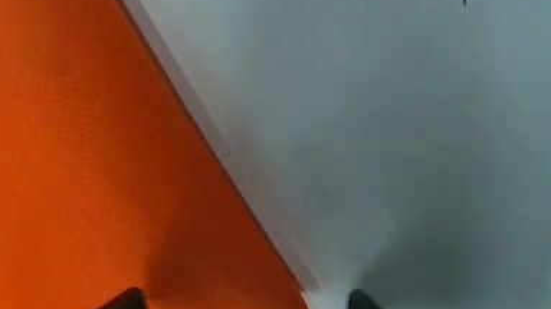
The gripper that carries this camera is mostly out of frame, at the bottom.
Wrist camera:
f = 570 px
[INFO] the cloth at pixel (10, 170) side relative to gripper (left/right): Left
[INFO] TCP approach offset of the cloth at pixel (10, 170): 0.045 m
